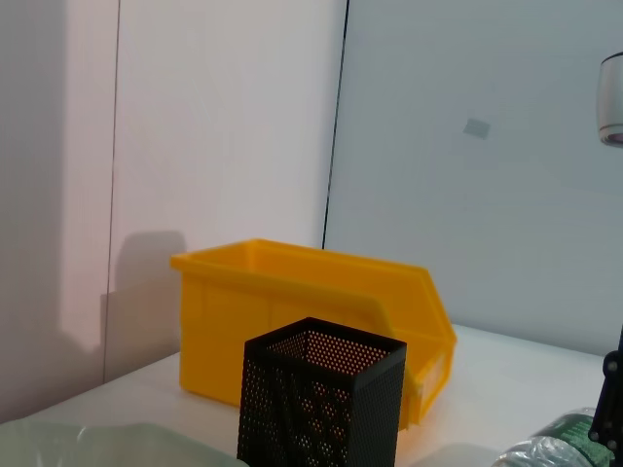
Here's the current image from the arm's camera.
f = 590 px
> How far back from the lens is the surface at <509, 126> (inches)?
29.8in.
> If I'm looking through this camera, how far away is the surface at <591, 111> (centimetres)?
71.6cm.
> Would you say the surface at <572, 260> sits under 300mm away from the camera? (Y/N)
N.
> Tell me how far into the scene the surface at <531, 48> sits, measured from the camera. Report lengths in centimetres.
73.5cm.
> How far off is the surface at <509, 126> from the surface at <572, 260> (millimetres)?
184mm.
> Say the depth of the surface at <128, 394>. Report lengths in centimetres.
50.4cm.
